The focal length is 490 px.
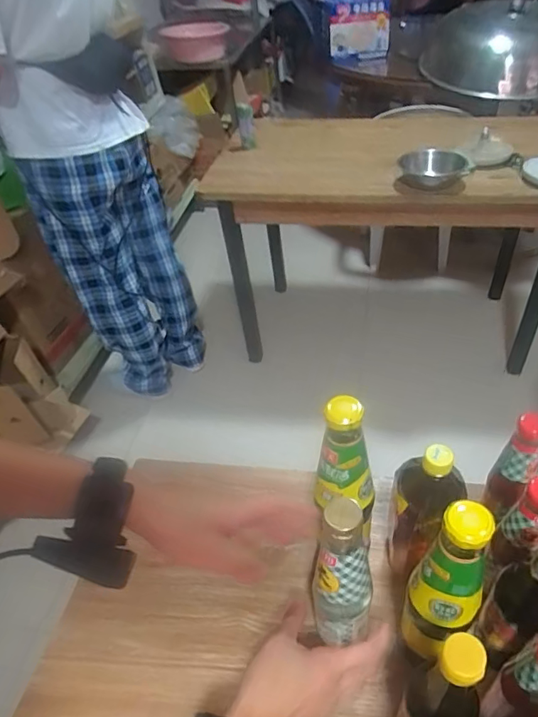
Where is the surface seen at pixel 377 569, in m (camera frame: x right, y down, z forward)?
(0.141, 0.273, 0.591)

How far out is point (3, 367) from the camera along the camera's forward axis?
1492 mm

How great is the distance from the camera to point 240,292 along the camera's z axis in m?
1.716

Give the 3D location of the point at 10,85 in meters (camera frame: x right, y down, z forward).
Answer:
(-0.559, -0.593, 1.224)

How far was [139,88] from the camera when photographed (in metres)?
2.464

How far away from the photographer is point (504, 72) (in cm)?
182.7

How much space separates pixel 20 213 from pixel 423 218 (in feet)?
4.185

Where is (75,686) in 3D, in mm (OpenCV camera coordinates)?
(-215, 368, 538)

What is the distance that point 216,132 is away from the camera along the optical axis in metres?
2.630

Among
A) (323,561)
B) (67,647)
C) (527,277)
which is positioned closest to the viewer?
(323,561)

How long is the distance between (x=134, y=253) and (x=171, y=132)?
117.5 cm

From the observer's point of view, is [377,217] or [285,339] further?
[285,339]

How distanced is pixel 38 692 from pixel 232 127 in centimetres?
255.7

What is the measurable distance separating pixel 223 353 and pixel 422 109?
1.418 meters

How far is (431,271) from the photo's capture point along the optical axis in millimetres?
2461

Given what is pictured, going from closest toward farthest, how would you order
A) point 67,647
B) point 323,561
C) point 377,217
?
point 323,561
point 67,647
point 377,217

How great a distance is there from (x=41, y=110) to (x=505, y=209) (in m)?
1.216

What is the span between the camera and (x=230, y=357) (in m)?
2.606

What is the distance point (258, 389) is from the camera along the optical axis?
260.0cm

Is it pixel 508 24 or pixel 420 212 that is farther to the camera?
pixel 508 24

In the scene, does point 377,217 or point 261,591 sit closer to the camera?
point 261,591

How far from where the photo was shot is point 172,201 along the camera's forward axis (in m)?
2.790

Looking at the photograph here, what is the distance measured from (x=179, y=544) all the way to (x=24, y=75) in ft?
4.019
